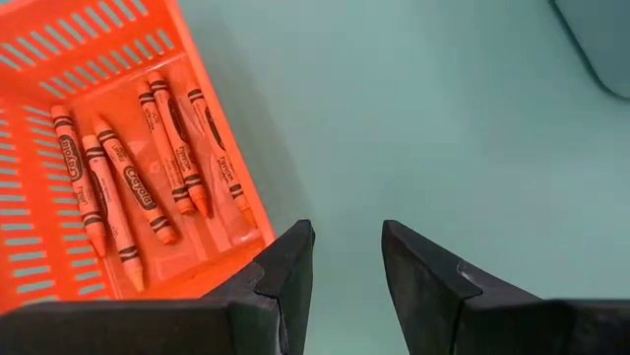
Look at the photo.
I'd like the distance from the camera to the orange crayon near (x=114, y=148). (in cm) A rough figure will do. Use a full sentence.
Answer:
Along the camera's viewing axis, the orange crayon near (x=114, y=148) is 18cm out.
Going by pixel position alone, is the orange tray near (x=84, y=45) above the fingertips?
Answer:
Yes.
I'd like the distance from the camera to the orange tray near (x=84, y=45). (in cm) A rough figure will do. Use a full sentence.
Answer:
Along the camera's viewing axis, the orange tray near (x=84, y=45) is 17cm out.
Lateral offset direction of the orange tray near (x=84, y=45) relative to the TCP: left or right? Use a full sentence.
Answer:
Aligning the TCP with the orange tray near (x=84, y=45) requires a shift to the left.
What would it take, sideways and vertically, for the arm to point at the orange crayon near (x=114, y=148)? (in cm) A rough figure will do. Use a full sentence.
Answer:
Getting the TCP in line with the orange crayon near (x=114, y=148) takes 13cm left and 1cm up.
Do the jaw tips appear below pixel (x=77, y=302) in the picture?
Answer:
No.
